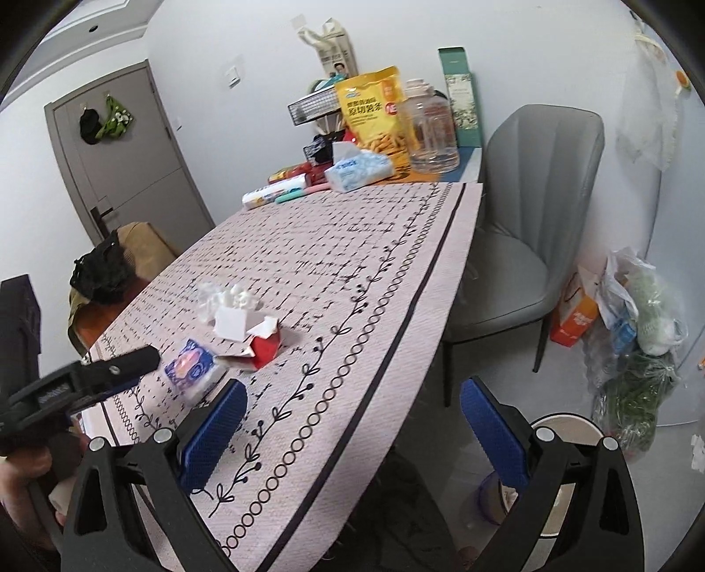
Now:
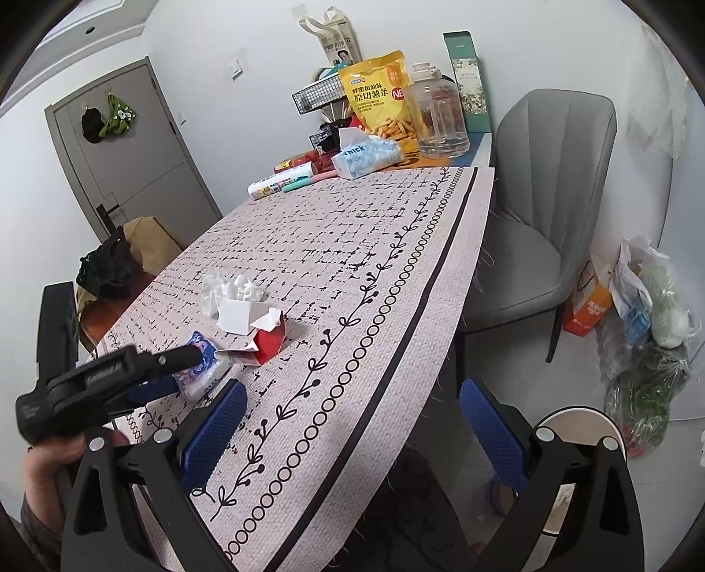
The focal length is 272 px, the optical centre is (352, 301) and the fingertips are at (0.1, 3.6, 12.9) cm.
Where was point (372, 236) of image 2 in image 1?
[363, 249]
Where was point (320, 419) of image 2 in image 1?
[314, 419]
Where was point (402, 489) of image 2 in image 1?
[391, 492]
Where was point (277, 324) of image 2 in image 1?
[273, 331]
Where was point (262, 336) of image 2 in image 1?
[258, 343]
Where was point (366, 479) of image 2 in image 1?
[357, 475]
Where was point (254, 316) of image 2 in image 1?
[250, 323]
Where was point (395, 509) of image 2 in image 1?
[384, 511]
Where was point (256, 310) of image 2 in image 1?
[252, 318]
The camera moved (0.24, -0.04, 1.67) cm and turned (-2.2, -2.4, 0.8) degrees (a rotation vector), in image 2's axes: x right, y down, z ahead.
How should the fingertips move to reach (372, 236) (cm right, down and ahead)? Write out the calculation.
Match in image 1: (363, 249)
Lens distortion: small
Without the rotation = (363, 249) rotated by (2.2, 2.4, -0.8) degrees = (374, 238)
Shift in x = 374 - 372 = 2 px, too small to triangulate
Depth ~ 33.3 cm
Right of the camera ~ 2.5 cm
Down from the camera ~ -8.3 cm
From the fingertips = (right, down, depth) - fingertips = (2.5, -8.3, 33.3) - (0.1, 3.6, 12.9) = (2.4, -11.9, 20.4) cm
Between the fingers? no
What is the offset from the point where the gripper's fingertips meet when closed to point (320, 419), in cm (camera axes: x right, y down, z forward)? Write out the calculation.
Match in image 1: (314, 419)
Lens distortion: too large to triangulate
Depth ~ 17.4 cm
Right of the camera ~ -2.2 cm
Down from the camera ~ 8.1 cm
From the fingertips = (right, down, depth) - fingertips = (-2.2, 8.1, 17.4) - (0.1, 3.6, 12.9) = (-2.3, 4.5, 4.5) cm
Between the fingers? no
